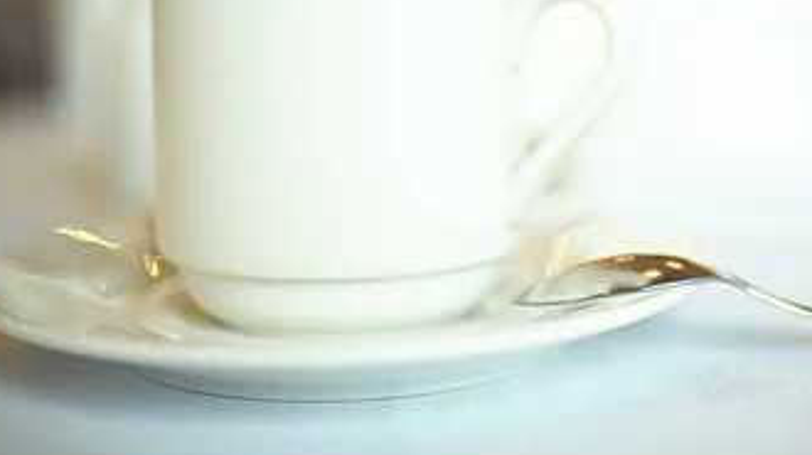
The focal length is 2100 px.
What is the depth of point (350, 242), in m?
0.444
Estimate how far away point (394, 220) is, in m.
0.447
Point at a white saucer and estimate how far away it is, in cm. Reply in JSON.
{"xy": [225, 362], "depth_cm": 40.3}
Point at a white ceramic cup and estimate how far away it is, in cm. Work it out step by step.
Position in the image: (350, 129)
Endpoints: (158, 202), (621, 20)
Size in pixels = sqrt((621 - 158)^2 + (202 - 20)^2) = 497 px
True size: about 10.6 cm
Distance from the camera = focal length * true size / size in pixels = 2100 * 10.6 / 497 = 44.8 cm
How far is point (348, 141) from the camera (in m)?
0.446
